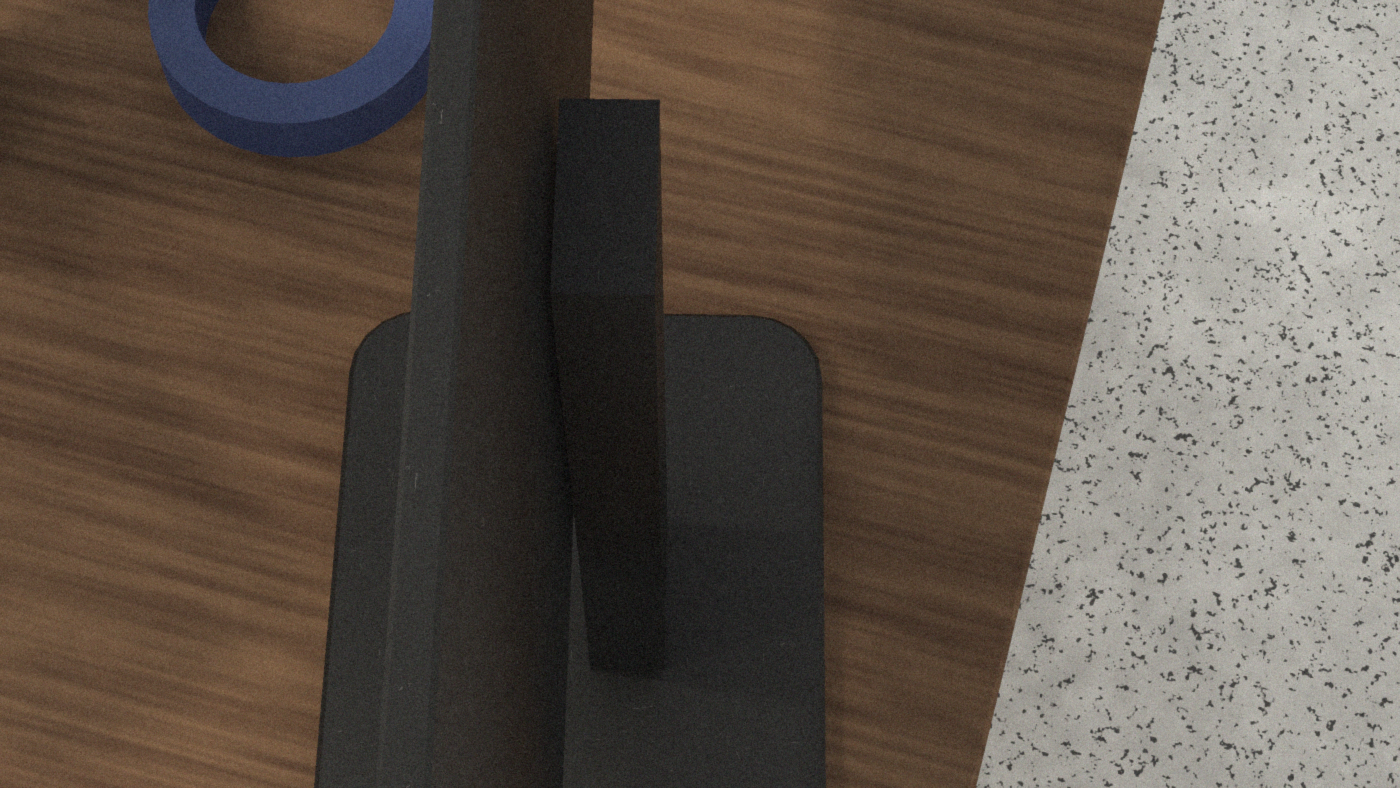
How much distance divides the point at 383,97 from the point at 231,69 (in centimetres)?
5.8

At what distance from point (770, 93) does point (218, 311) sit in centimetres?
22.5

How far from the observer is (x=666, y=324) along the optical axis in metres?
0.881

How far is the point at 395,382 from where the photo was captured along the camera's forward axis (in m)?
0.870

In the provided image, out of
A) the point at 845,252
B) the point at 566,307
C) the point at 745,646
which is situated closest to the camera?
the point at 566,307

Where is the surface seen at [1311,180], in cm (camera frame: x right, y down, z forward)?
(44.9, -15.7, 178.4)

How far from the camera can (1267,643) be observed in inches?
64.09

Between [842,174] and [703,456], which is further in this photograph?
[842,174]

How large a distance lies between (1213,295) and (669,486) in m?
0.972

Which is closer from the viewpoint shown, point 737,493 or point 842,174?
point 737,493

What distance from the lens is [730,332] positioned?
0.880 m

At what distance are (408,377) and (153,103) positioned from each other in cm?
58.8

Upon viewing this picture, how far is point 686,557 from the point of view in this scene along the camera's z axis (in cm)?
84.1

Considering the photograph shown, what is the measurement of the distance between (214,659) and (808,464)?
0.217 m

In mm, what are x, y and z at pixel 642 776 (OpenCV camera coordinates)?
(-19, 127, 807)

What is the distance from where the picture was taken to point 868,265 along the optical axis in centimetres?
90.3

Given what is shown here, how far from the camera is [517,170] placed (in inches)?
19.44

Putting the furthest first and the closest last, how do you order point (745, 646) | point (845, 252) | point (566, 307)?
point (845, 252) → point (745, 646) → point (566, 307)

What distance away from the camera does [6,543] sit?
2.799ft

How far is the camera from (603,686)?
0.821m

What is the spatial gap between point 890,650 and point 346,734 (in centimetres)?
18.7

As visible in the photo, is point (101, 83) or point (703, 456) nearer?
point (703, 456)

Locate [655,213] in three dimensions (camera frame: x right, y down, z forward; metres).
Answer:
(-0.011, -0.044, 0.590)
